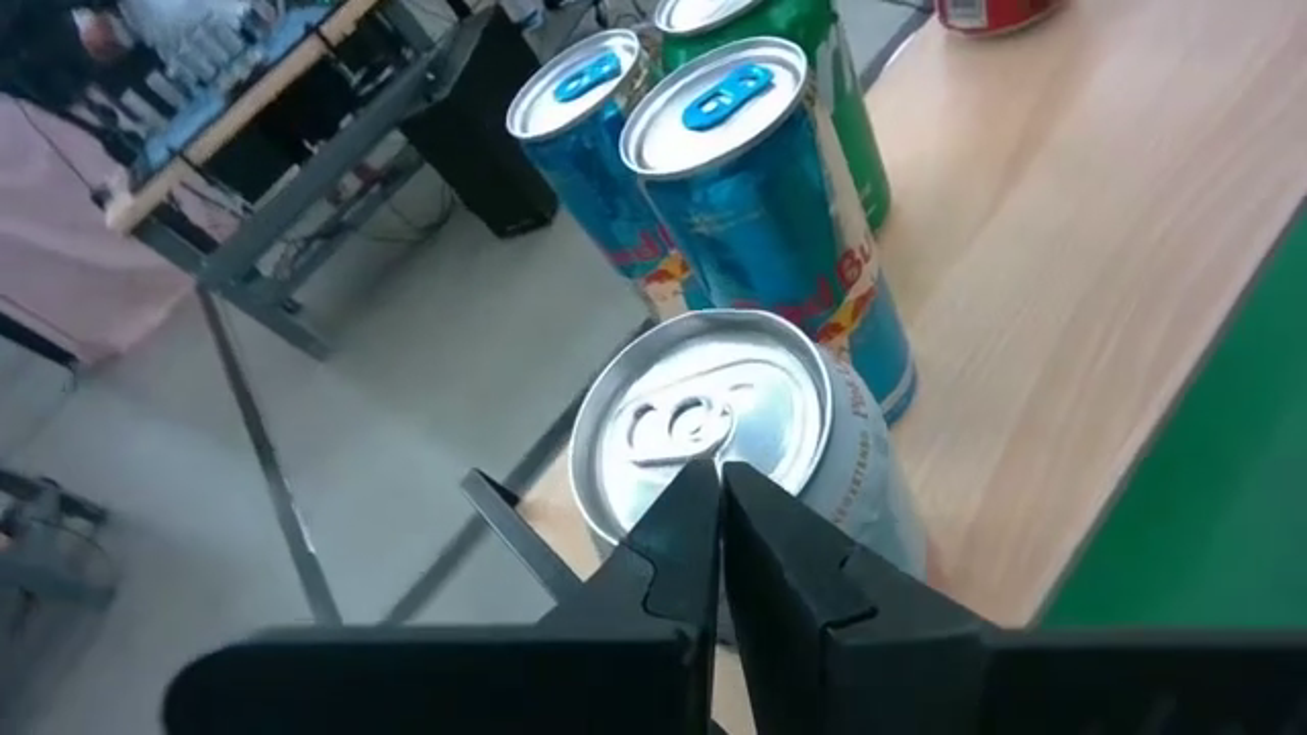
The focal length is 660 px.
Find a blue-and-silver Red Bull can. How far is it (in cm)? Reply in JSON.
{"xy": [732, 152], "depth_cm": 15.0}
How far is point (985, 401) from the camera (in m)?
0.23
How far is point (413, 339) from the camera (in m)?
2.36
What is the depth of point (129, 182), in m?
2.16
